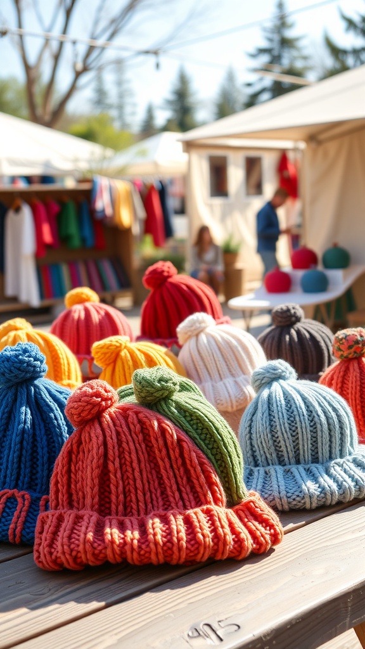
Is the breadth of the pink knit hat at 88,326 smaller than 40 centimetres?
yes

what's the real distance the yellow knit hat at 130,359 to the pink knit hat at 88,326
Use centimeters. Round it. Write numbers in words.
thirty-nine centimetres

The dark brown knit hat at 298,342 — depth? Use centimeters. Round it. Write numbers in words.
two hundred twenty-five centimetres

